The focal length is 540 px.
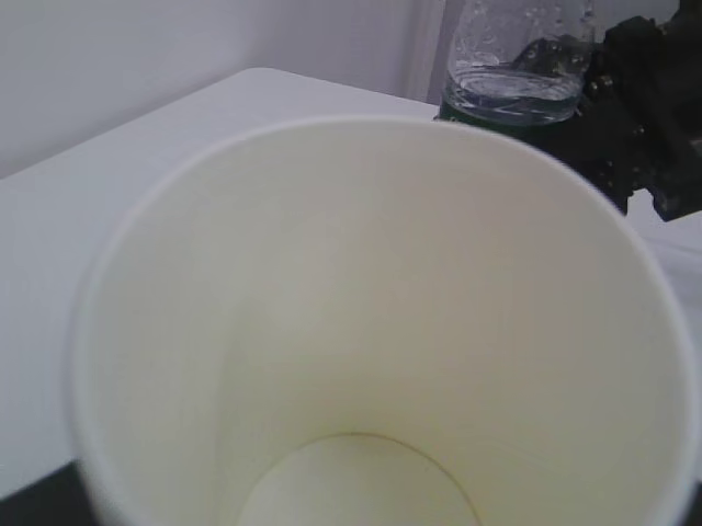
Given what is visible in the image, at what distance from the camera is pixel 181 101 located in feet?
2.033

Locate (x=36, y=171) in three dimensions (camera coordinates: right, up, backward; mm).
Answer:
(-260, 61, -450)

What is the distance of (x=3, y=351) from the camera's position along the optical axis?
28.9 centimetres

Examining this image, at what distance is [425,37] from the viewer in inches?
57.86

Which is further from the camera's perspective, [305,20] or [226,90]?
[305,20]

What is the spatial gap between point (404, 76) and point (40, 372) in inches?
51.31

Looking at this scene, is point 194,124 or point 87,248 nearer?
point 87,248

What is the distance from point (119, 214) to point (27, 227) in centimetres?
6.0

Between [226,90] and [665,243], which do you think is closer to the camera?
[665,243]

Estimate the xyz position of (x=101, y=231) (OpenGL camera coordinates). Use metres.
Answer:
(-0.179, 0.010, -0.389)

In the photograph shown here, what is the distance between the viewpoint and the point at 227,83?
0.687m

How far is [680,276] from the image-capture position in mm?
417

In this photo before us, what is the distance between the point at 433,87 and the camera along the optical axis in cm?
156.3

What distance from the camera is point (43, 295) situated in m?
0.327

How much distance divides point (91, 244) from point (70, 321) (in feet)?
0.262

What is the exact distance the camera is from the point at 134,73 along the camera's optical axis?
1.831 ft

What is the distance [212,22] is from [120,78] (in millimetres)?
159
